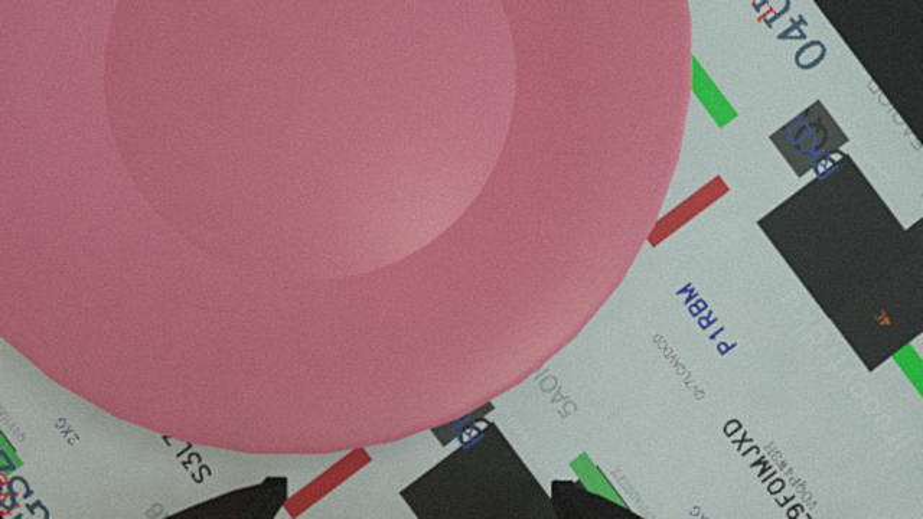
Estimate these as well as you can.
To grasp the plate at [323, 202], the jaws have to slide left.
To grasp the spot at [897, 182], the jaws have to slide right.
To grasp the spot at [535, 470], the jaws have to slide right.
To grasp the spot at [178, 150], the jaws have to slide left.
Ignoring sideways offset, the plate is ahead of the fingertips along the gripper's pointing direction by 1.6 cm.
Measured along the approach axis, the fingertips are short of the spot at [178, 150] by 1.6 cm.
